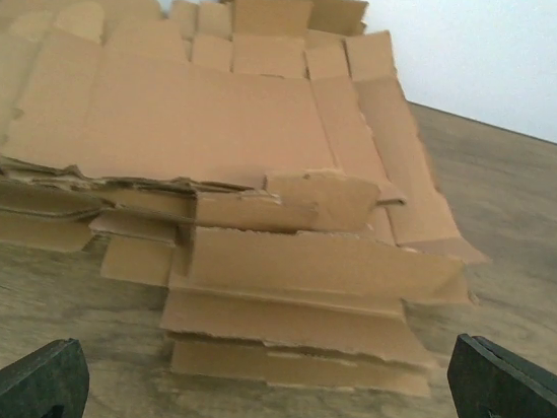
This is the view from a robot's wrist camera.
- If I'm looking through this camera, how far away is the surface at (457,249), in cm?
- approximately 33.8 cm
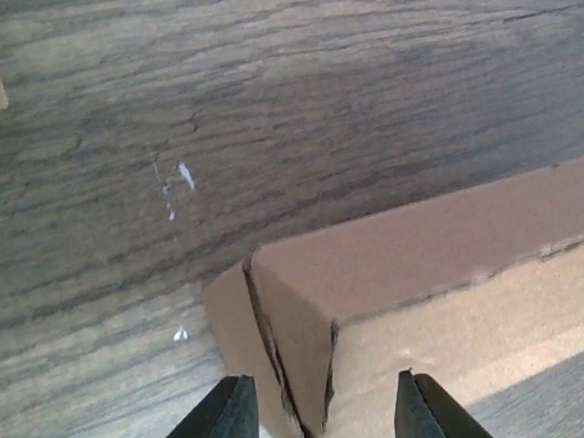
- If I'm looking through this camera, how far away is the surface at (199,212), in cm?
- approximately 20.9 cm
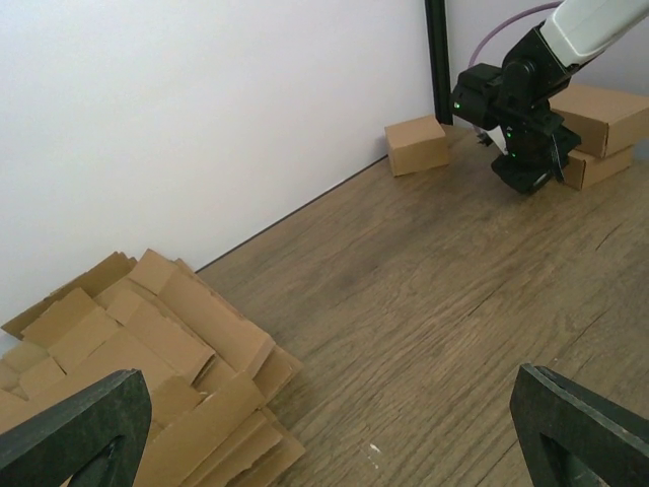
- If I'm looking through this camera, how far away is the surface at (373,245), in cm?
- approximately 62.3 cm
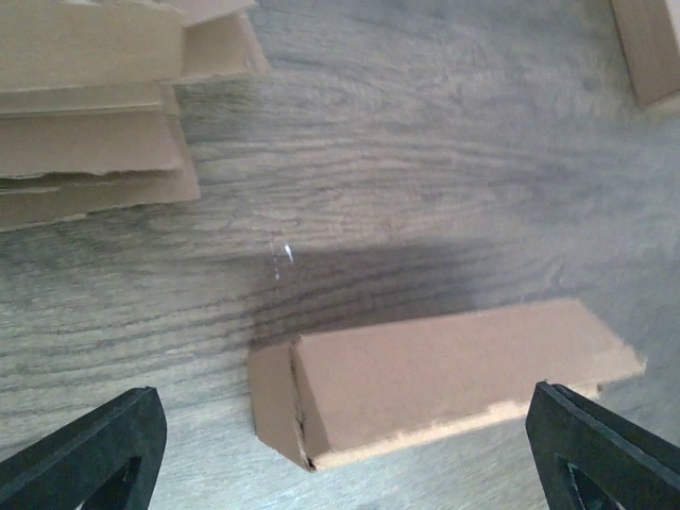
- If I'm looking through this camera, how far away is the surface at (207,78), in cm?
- approximately 24.5 cm
